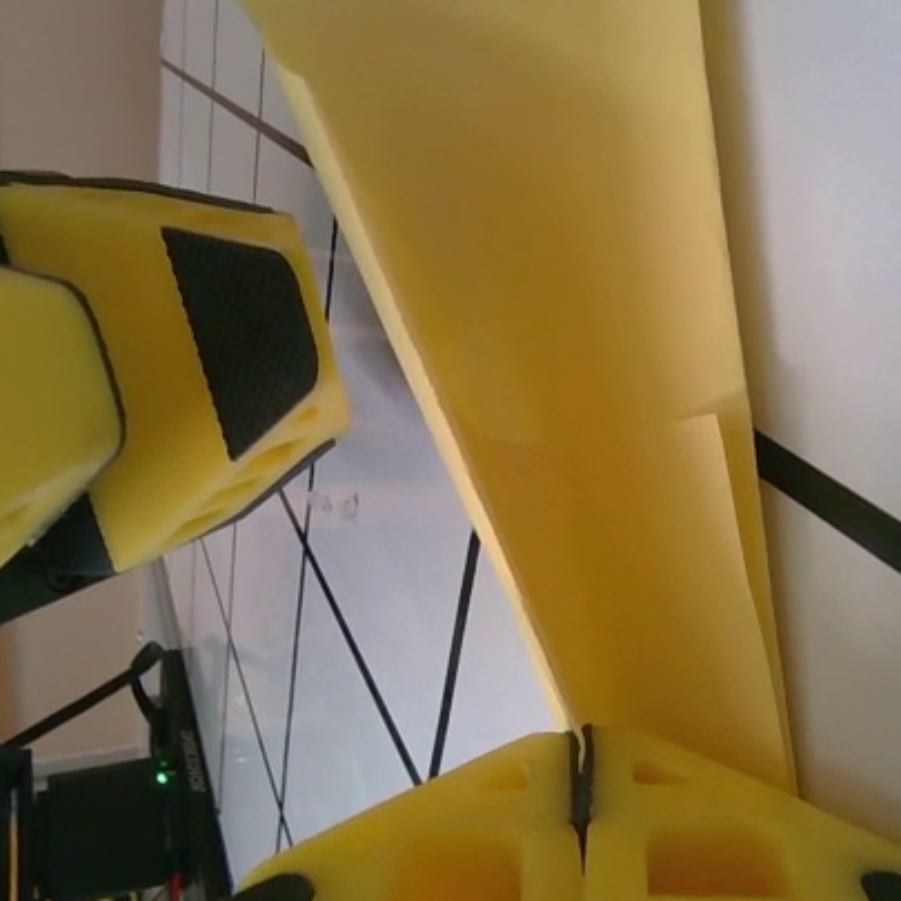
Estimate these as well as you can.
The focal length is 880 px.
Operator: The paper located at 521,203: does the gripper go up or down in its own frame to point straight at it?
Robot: up
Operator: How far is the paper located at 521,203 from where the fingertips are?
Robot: 64 mm
